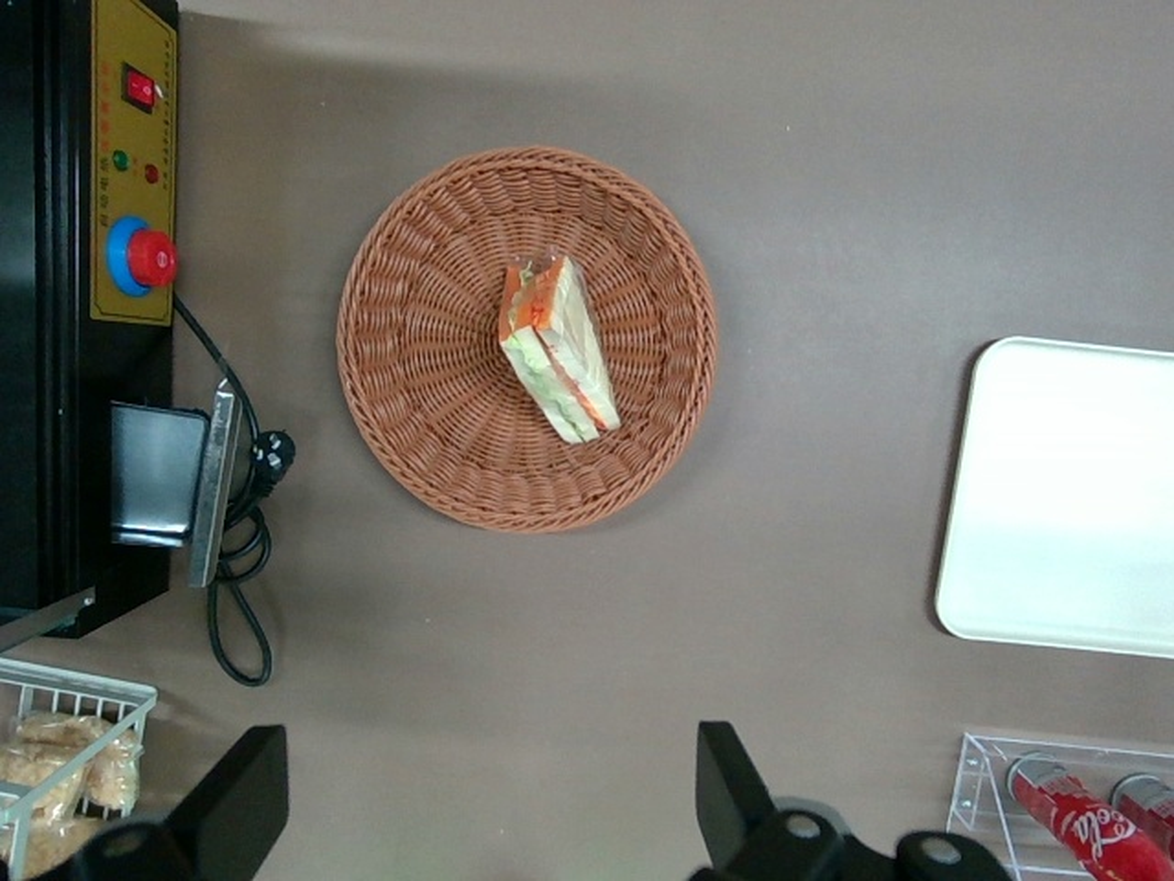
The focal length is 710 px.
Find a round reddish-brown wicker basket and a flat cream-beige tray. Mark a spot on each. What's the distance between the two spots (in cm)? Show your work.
Round reddish-brown wicker basket: pixel (422, 423), depth ≈ 59.0 cm
Flat cream-beige tray: pixel (1064, 496), depth ≈ 61.3 cm
Offset across the image ≈ 55.4 cm
Depth offset = 61.3 - 59.0 = 2.3 cm
Straight-line distance = sqrt(offset across the image^2 + depth offset^2) = sqrt(55.4^2 + 2.3^2) = 55.4 cm
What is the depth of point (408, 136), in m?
0.58
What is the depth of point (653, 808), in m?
0.65
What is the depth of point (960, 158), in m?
0.58
